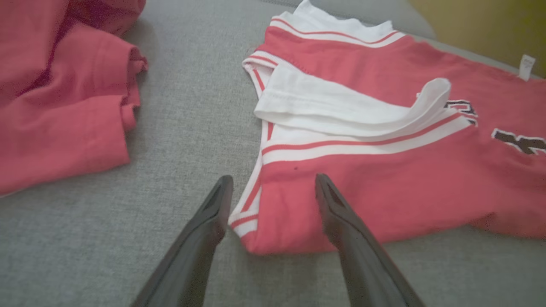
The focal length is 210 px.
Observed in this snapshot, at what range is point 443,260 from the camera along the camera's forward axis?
0.121m

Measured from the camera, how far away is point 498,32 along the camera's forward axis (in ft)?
1.517

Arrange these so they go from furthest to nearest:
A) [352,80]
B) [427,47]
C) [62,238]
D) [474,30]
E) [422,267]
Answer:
[474,30] > [427,47] > [352,80] > [422,267] > [62,238]

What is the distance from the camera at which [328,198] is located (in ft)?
0.288

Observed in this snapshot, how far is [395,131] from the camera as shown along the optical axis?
139 millimetres

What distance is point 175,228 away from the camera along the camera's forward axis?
107mm

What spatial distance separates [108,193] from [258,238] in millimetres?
85

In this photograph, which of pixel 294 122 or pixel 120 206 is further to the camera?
pixel 294 122

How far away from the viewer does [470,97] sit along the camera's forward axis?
21.0 cm

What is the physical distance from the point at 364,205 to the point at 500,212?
0.079 metres

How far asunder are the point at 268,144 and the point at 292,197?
0.037m

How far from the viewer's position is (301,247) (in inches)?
3.97

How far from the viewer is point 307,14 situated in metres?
0.268

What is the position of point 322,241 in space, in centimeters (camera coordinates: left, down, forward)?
(-2.5, 4.0, 10.5)

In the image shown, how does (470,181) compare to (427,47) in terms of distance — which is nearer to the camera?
(470,181)

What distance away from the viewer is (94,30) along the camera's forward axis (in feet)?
0.423

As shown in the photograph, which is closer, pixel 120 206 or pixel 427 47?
pixel 120 206

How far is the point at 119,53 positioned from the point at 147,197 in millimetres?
94

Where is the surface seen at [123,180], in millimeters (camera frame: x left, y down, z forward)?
(83, 10, 114)

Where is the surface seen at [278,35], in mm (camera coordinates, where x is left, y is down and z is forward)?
(-5, -130, 210)

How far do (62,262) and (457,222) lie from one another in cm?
20.3

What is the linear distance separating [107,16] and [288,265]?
0.724ft

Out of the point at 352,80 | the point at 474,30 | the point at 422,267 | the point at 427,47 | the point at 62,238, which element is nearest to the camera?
the point at 62,238
